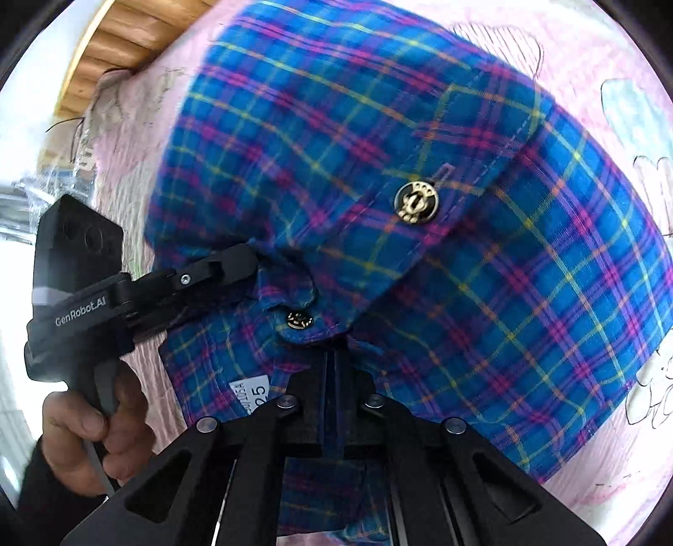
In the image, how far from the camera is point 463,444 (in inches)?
2.29

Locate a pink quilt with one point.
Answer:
(597, 63)

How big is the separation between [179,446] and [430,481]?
0.070 meters

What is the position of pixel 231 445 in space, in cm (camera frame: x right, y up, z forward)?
(-3.2, -5.0, 6.3)

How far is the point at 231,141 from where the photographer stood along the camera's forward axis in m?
0.121

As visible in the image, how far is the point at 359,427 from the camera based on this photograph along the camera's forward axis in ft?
0.240

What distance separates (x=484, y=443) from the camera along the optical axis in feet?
0.184

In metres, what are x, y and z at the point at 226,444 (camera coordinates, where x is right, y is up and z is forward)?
(-0.034, -0.050, 0.063)

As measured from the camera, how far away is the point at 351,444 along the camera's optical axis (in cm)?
6.6

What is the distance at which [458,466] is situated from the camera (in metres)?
0.051

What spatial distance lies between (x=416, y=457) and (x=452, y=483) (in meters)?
0.015

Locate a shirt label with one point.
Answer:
[256,392]

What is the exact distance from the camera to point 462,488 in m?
0.044

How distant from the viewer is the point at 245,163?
0.413 ft

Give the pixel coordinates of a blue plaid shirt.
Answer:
[420, 209]
